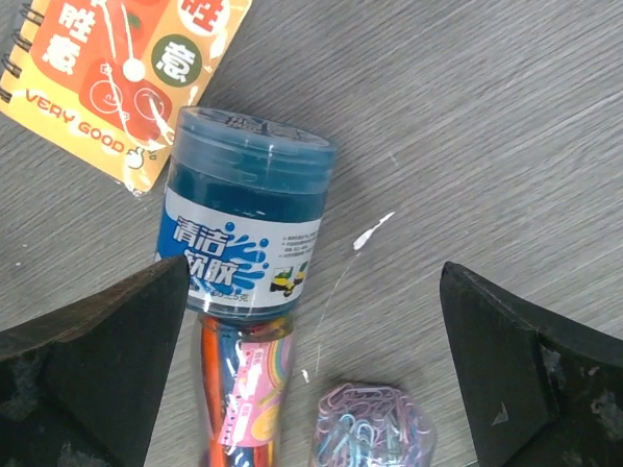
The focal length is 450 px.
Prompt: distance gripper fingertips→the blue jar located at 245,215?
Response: ~3.2 centimetres

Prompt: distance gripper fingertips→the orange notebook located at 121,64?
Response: ~13.1 centimetres

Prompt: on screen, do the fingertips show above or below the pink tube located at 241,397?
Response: above

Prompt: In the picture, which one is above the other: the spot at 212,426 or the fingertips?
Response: the fingertips

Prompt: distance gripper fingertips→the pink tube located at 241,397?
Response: ~8.8 centimetres

